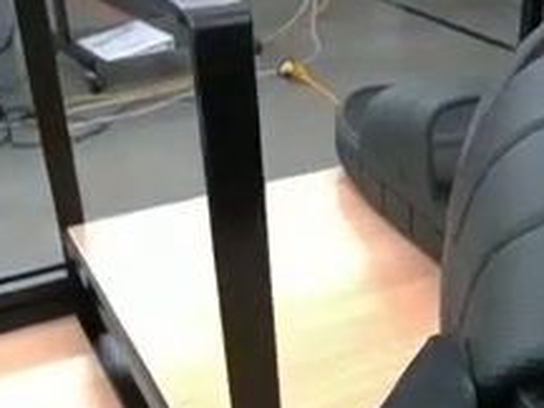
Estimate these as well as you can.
Compare the depth of point [96, 374] and point [525, 263]. Which is farther? Return JSON.
=> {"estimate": "point [96, 374]"}
What's the length of the vector from point [540, 225] to point [81, 71] (centimetres)? Return JSON.
=> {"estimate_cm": 347.7}
I'd like the distance from the camera to point [96, 210]. Measure in centimetres. Return JSON.
=> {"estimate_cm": 242.3}
Find the distance between point [94, 338] and the camera. Measure in centimetres. Return JSON.
=> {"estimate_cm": 36.3}
Does point [81, 71] sit beyond the 200 cm mark from the camera? Return JSON.
=> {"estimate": true}
Compute the depth of point [147, 154] in camera coordinates. Measure in centimetres. Return JSON.
=> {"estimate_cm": 276.0}
